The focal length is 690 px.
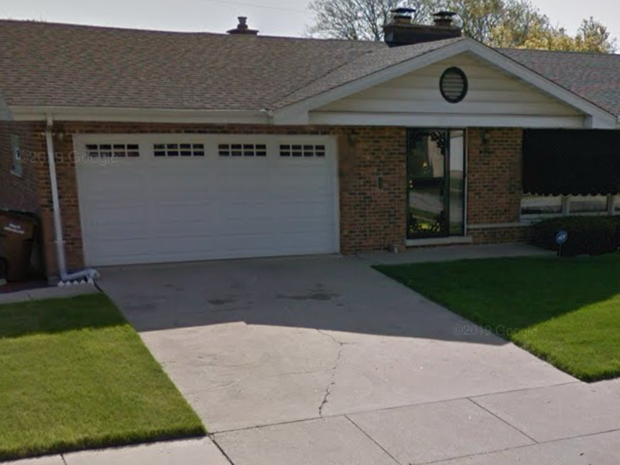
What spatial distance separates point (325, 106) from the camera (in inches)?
451

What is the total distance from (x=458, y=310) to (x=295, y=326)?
2.22 metres

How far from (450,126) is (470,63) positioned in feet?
3.98

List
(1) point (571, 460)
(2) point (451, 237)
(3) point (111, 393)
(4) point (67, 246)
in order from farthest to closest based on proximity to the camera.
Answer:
1. (2) point (451, 237)
2. (4) point (67, 246)
3. (3) point (111, 393)
4. (1) point (571, 460)

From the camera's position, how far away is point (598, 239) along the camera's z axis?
504 inches

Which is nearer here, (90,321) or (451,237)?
(90,321)

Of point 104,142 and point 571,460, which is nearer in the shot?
point 571,460

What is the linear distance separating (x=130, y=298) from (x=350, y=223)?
4.48 m

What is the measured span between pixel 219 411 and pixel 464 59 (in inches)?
328

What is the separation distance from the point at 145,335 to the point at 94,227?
12.8 feet

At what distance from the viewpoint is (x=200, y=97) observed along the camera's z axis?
11.7 metres

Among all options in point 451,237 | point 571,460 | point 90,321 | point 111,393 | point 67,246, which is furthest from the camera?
point 451,237

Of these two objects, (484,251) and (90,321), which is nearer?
(90,321)

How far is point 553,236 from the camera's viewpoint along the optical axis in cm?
1306

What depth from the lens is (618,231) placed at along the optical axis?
1300 centimetres

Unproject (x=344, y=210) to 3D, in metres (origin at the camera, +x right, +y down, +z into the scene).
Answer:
(0.66, -0.42, 12.80)

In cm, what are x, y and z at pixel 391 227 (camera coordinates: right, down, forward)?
(156, -10, 1312)

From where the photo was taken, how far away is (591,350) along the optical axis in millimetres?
7429

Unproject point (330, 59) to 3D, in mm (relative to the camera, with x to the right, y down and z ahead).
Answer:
(454, -3795, 14994)

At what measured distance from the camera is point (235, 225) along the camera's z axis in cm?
1240

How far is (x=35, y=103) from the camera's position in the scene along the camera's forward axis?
1032 cm

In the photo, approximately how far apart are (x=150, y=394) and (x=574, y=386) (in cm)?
404

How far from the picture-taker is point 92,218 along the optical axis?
11.6 meters
